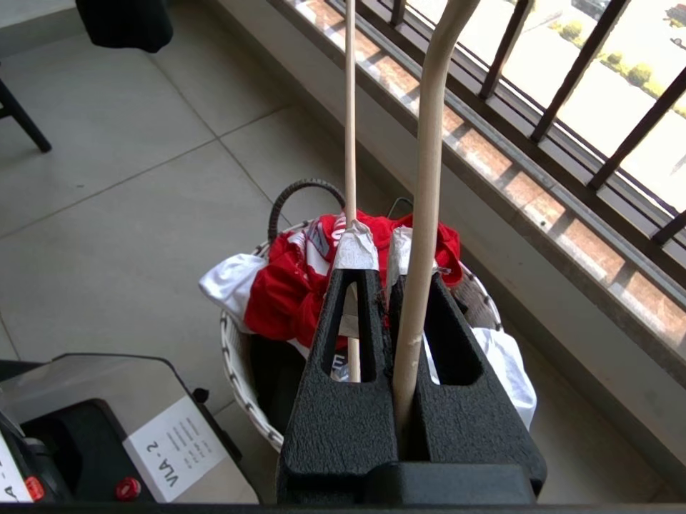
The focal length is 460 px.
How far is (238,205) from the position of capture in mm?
1098

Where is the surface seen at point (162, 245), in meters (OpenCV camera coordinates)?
(-0.400, -0.026, 1.030)

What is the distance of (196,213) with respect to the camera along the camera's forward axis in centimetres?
107.9

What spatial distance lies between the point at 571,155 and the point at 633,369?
373mm

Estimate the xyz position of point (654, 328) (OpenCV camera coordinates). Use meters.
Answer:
(0.469, 0.107, 0.695)

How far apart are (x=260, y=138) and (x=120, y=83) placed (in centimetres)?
44.5

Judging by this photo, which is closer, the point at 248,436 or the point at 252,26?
the point at 248,436

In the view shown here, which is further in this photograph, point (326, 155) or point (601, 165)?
point (326, 155)

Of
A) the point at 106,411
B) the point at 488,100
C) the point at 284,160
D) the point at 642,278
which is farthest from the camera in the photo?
the point at 284,160

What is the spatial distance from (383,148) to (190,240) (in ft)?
1.569

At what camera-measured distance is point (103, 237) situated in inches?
40.61

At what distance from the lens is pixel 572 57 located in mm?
725

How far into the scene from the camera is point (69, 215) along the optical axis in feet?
3.462

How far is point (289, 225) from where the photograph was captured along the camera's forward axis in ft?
3.515

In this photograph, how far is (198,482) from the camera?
0.570m

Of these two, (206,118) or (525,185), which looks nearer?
(525,185)

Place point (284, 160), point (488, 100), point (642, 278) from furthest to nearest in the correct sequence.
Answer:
point (284, 160)
point (488, 100)
point (642, 278)

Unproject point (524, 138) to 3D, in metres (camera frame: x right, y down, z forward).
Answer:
(0.316, -0.207, 0.807)

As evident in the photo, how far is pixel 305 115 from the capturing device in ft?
4.132

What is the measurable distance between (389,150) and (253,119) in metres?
0.426

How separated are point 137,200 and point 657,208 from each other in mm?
1049

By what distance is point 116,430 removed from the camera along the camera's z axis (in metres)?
0.597

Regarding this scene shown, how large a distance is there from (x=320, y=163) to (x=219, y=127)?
291 millimetres
